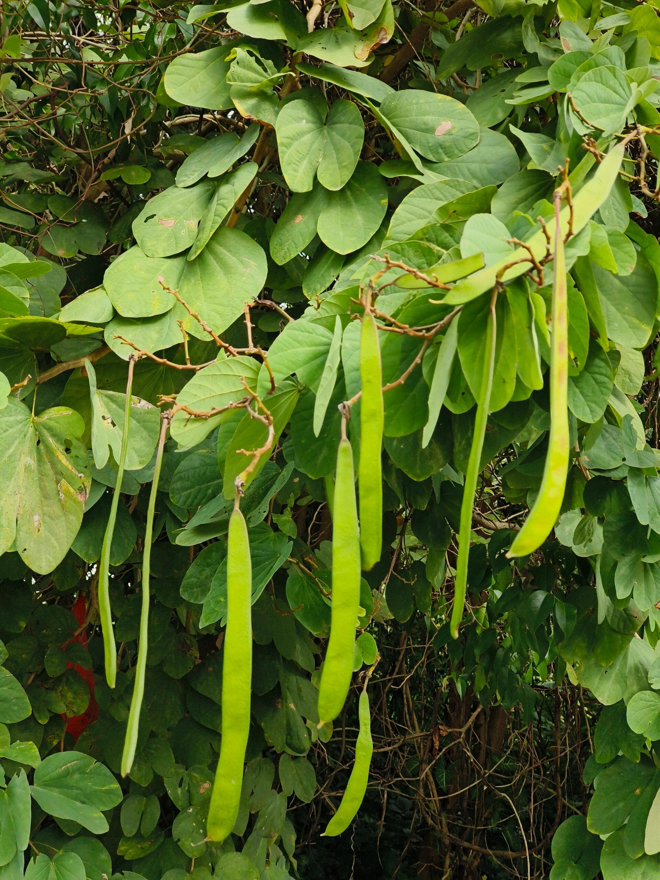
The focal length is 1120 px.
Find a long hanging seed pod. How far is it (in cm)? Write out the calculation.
Pixel: (143, 613)
Endpoints: (124, 774), (164, 413)
Size in the image = √((164 - 124)² + (774 - 413)²) = 363 px
Physical size ≈ 23.3 cm
Depth = focal length · physical size / size in the image = 1120 · 23.3 / 363 = 71.9 cm
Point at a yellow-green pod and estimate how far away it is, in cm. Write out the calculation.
Pixel: (557, 420)
Endpoints: (536, 549), (557, 200)
Size in the image = √((557 - 536)² + (549 - 200)²) = 350 px
Physical size ≈ 20.8 cm
Depth = focal length · physical size / size in the image = 1120 · 20.8 / 350 = 66.6 cm
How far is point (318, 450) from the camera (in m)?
0.940
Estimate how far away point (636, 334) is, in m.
0.952
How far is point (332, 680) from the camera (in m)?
0.732
